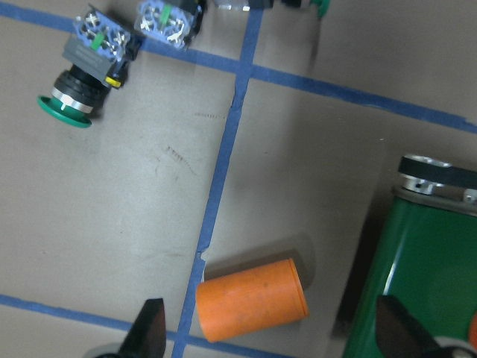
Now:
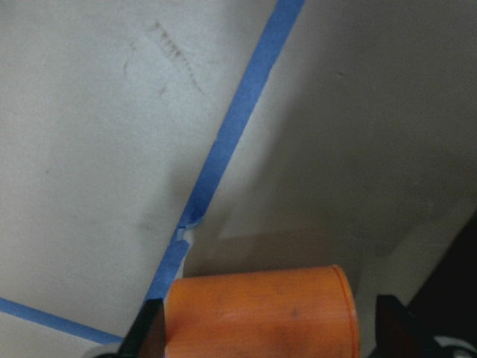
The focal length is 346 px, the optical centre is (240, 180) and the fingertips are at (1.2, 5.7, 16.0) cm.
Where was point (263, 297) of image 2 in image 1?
[248, 280]
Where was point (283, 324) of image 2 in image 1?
[260, 291]
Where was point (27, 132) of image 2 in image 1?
[109, 212]
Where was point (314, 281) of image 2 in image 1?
[275, 266]
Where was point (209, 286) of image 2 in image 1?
[218, 281]
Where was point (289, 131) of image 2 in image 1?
[246, 186]
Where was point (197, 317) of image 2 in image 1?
[212, 297]
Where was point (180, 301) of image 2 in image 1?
[203, 290]
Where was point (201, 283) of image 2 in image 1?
[213, 281]
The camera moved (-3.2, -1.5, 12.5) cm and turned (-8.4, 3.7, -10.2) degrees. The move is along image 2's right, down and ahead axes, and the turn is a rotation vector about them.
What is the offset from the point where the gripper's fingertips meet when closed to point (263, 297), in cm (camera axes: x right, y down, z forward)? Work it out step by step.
Same point in image 1: (248, 280)
Lens distortion: small
Without the rotation = (248, 280) rotated by (8.4, -3.7, 10.2) degrees = (213, 225)
Shift in y = 225 − 297 = -72 px
Pixels from centre = 225 − 180 = 45 px
Depth = (focal length × move down − pixels from centre × move ahead) / shift = (346 × (-1.5) − 45 × 12.5) / (-72) = (-519 − 562.5) / (-72) = -1081.5 / (-72) = 15.0 cm
Right of the camera = (x − centre x) × depth / focal length = (263 − 240) × 15.0 / 346 = 1.0 cm
Down from the camera = (y − centre y) × depth / focal length = (297 − 180) × 15.0 / 346 = 5.1 cm
Offset = (right, down, depth) − fingertips = (1.0, 5.1, 15.0) − (1.2, 5.7, 16.0) = (-0.2, -0.6, -1.0) cm
Between the fingers? yes
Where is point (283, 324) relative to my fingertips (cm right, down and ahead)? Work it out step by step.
Same point in image 1: (260, 291)
Lens distortion: small
Without the rotation = (260, 291) rotated by (8.4, -3.7, 10.2) degrees = (223, 237)
Shift in y = 237 − 324 = -87 px
Pixels from centre = 237 − 180 = 57 px
Depth = (focal length × move down − pixels from centre × move ahead) / shift = (346 × (-1.5) − 57 × 12.5) / (-87) = (-519 − 712.5) / (-87) = -1231.5 / (-87) = 14.2 cm
Right of the camera = (x − centre x) × depth / focal length = (283 − 240) × 14.2 / 346 = 1.8 cm
Down from the camera = (y − centre y) × depth / focal length = (324 − 180) × 14.2 / 346 = 5.9 cm
Offset = (right, down, depth) − fingertips = (1.8, 5.9, 14.2) − (1.2, 5.7, 16.0) = (0.6, 0.2, -1.8) cm
Between the fingers? yes
